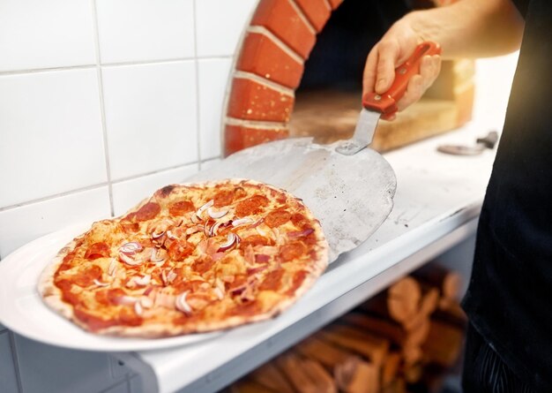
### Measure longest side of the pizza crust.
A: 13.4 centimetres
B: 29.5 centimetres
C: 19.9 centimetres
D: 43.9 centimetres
B

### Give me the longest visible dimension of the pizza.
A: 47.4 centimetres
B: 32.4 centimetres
B

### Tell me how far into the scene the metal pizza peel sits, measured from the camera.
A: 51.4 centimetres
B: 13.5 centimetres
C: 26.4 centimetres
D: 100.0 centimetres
D

